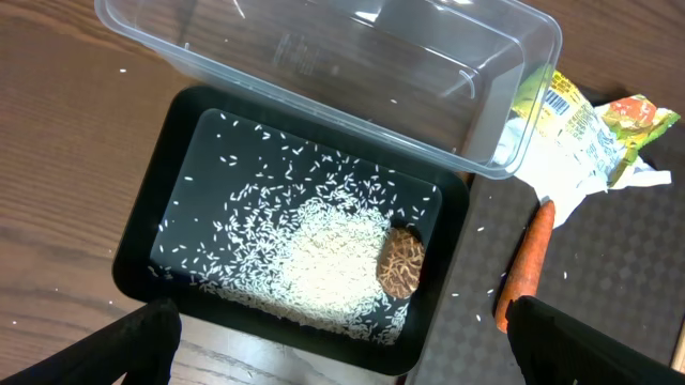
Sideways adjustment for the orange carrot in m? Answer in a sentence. The arm's lateral step to align the jaws with the orange carrot is 0.175 meters to the right.
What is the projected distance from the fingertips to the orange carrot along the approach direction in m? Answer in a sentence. Measured along the approach axis, the fingertips are short of the orange carrot by 0.197 meters.
